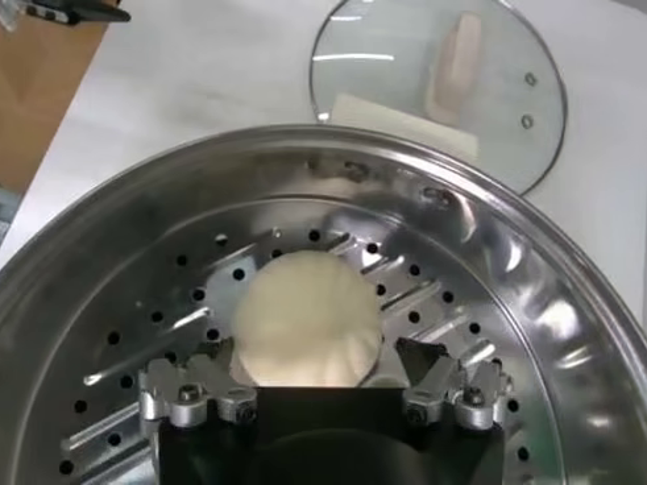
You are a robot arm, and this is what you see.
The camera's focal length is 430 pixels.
How much is the distance from pixel <630, 461> to the smooth domed baozi at <307, 320> (cm)?
Answer:
14.9 cm.
Which is further off, pixel <608, 102> or pixel <600, 388>?
Answer:
Pixel <608, 102>.
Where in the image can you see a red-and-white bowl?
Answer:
Not in the image.
